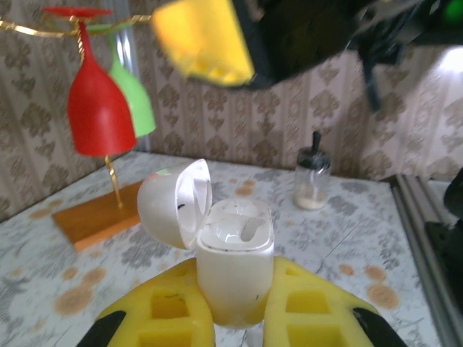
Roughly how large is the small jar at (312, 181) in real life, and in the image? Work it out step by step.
True span ≈ 14.8 cm
Edges: (310, 209), (316, 131)
Span in the image = √((316 − 310)² + (209 − 131)²) = 78 px
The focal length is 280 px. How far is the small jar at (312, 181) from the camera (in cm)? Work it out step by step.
Depth = focal length × true span / span in the image = 280 × 14.8 / 78 = 53.1 cm
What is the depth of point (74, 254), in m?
0.442
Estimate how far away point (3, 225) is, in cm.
51.7
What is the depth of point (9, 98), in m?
0.527
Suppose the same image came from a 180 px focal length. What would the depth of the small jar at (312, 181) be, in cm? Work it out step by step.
Depth = focal length × true span / span in the image = 180 × 14.8 / 78 = 34.2 cm
